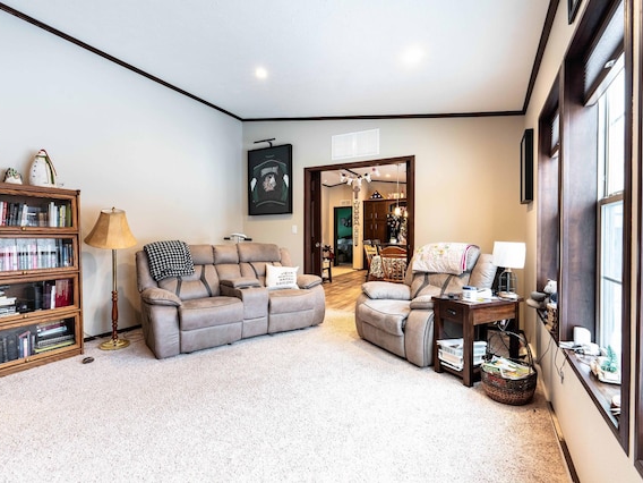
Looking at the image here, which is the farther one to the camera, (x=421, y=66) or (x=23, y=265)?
(x=421, y=66)

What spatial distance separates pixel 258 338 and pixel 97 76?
10.3 feet

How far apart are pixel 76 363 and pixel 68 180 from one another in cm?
170

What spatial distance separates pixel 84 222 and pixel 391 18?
11.0 feet

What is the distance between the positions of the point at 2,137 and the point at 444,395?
3.97 meters

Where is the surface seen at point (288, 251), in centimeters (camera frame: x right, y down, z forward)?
(-48, 14, 483)

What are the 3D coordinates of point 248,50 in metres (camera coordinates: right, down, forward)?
(-0.68, -1.76, 3.12)

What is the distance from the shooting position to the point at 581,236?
1.83m

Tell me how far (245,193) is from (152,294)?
9.07 feet

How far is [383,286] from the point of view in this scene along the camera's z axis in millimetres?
3511

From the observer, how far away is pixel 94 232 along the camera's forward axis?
3.13 meters

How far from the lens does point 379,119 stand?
4.59 metres

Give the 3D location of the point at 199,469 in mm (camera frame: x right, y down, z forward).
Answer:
(-560, 1045, 1544)

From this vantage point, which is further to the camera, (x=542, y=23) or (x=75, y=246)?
(x=75, y=246)

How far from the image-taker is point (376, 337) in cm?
318

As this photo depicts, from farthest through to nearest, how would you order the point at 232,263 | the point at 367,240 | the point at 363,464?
the point at 367,240 > the point at 232,263 > the point at 363,464

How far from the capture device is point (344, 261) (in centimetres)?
1215

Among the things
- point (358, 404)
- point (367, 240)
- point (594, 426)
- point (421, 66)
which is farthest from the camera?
point (367, 240)

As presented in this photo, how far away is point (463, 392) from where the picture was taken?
237 centimetres

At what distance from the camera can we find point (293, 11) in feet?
8.25

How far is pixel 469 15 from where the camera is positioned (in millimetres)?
2441

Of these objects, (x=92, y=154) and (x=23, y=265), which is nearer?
(x=23, y=265)

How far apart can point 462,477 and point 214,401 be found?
1.47 metres
